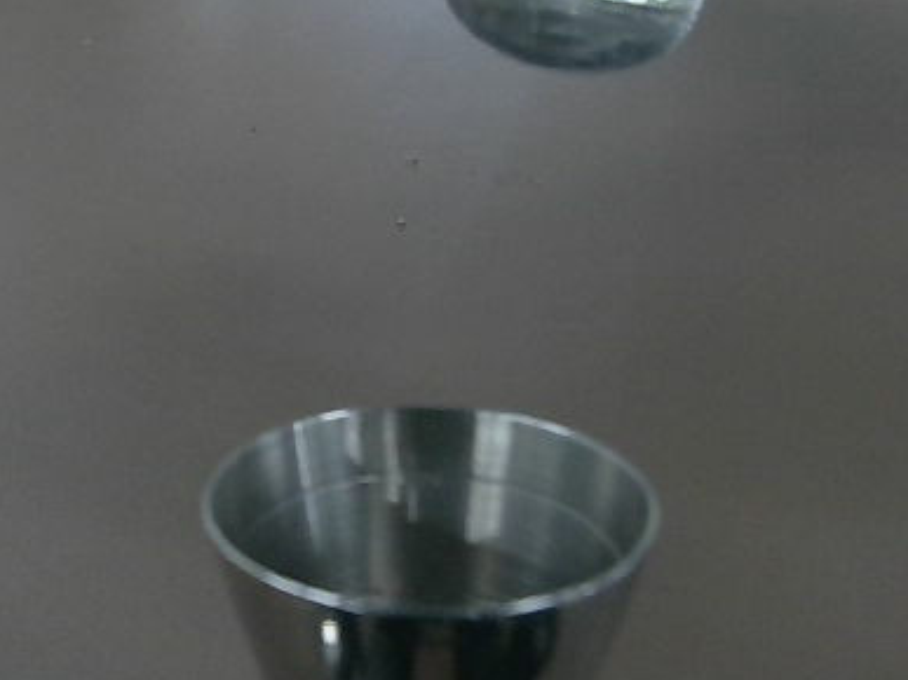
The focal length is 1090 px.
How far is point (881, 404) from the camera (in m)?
0.40
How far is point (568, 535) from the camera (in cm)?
12.8
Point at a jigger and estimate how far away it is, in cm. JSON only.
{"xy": [432, 563], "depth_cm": 13.6}
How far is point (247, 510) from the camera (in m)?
0.12
